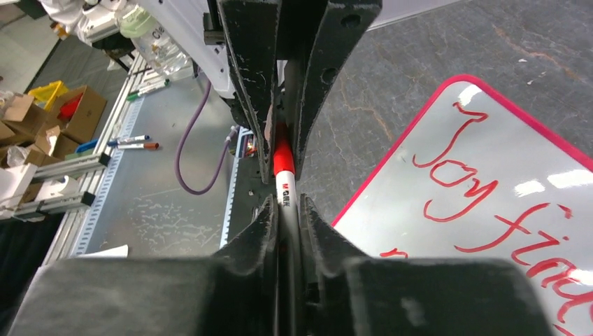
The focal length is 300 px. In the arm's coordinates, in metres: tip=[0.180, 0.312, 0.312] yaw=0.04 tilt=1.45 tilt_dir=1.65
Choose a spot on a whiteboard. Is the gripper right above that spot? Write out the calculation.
Whiteboard: pixel (476, 190)
Spot straight below the gripper: (371, 297)
Gap right in the image ≈ 0.117 m
Gap up in the image ≈ 0.054 m
Image right, in the arm's axes = (cos(yaw), sin(yaw)) = (cos(0.04), sin(0.04)) = (0.999, 0.040)
Image up, in the arm's axes = (-sin(yaw), cos(yaw)) = (-0.040, 0.999)
Move = gap right × image right + gap up × image up = 0.117 × (0.999, 0.040) + 0.054 × (-0.040, 0.999) = (0.115, 0.059) m
New position = tip + move = (0.180, 0.312) + (0.115, 0.059) = (0.295, 0.371) m
Length of the move = √(0.115² + 0.059²) = 0.129 m
Lined up (within 0.02 m)? 0.129 ≥ 0.02, so no
